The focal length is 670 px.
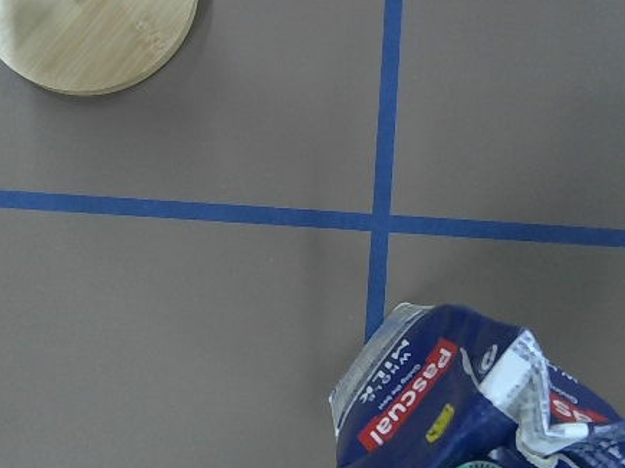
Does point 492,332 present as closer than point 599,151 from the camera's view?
Yes

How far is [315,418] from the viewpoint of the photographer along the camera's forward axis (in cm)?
36.2

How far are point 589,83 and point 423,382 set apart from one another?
236 mm

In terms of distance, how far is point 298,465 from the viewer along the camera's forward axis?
0.360 m

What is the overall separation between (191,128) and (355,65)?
0.098m

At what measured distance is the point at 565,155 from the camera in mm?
374

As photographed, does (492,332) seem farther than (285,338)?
No

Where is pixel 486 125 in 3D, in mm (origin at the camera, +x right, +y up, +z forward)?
(97, 60, 377)

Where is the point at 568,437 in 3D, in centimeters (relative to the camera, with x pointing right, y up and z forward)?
(6.4, -5.1, 16.5)

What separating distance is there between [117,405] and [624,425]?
27.4 cm

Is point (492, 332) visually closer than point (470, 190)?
Yes

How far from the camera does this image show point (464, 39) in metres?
0.381

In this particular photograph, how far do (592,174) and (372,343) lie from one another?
16.3 cm

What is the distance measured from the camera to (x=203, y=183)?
14.77 inches

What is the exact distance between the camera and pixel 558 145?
0.375 m

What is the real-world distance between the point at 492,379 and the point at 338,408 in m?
0.138

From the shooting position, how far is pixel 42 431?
14.28 inches

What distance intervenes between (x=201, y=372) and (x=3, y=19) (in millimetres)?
222

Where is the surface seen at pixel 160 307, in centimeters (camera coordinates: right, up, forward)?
(-8.4, -4.1, 36.9)

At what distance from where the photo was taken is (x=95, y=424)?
36.3 cm

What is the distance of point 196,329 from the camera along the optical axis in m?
0.367
